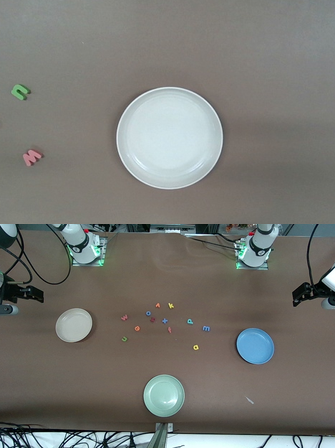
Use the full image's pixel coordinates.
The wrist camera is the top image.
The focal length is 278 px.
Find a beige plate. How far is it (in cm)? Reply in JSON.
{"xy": [170, 138], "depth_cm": 53.6}
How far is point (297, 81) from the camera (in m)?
0.515
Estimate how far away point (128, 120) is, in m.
0.517
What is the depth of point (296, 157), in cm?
56.0
